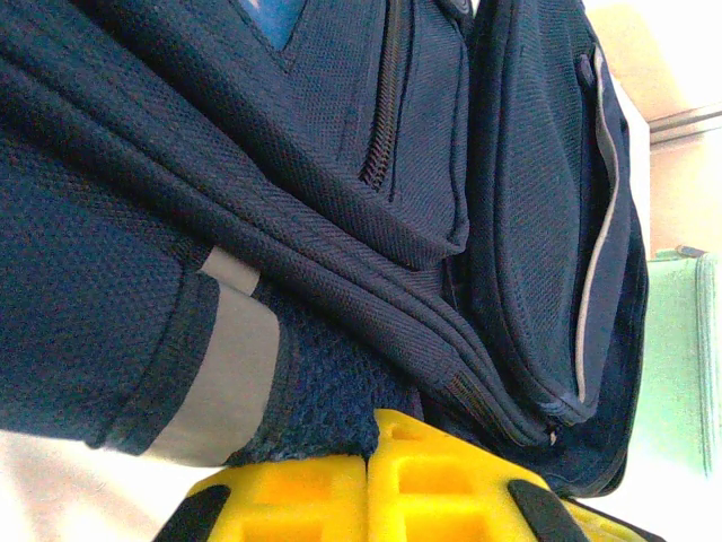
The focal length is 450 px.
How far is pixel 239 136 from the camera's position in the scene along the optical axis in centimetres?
7.9

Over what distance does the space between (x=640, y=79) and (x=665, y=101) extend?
0.07 metres

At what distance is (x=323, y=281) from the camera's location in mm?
83

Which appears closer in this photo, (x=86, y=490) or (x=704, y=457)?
(x=86, y=490)

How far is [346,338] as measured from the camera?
89 millimetres

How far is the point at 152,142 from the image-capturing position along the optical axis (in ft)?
0.21

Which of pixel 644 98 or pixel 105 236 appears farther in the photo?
pixel 644 98

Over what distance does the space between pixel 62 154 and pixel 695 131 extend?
0.79 metres

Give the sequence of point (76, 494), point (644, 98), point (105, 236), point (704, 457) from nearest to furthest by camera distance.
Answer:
point (105, 236)
point (76, 494)
point (704, 457)
point (644, 98)

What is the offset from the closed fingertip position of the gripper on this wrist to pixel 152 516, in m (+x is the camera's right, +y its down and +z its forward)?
(-0.072, 0.049, 0.055)

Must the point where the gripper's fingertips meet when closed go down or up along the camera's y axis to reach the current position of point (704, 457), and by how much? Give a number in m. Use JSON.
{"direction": "down", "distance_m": 0.122}

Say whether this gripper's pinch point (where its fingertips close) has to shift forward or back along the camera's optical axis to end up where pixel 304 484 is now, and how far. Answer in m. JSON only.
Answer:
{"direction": "back", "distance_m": 0.029}

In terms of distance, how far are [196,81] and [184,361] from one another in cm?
4.5

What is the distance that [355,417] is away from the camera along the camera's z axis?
0.08m

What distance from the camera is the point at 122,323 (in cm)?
5.6

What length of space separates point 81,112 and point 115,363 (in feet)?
0.11

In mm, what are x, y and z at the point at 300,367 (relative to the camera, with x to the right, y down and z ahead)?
(-10, 16, 73)

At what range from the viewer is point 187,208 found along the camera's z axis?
7.0 centimetres

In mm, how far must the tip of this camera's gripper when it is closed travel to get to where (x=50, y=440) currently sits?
103

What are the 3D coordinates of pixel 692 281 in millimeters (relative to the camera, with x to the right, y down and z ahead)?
(299, 10, 397)

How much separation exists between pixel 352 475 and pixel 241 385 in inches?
0.85

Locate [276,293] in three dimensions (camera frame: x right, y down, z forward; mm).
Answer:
(-16, 4, 82)

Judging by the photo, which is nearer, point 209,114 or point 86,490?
point 209,114

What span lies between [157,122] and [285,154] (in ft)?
0.07

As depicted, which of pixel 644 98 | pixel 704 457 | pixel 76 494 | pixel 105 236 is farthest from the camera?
pixel 644 98

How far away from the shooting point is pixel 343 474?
0.221ft

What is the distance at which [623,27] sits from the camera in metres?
0.50
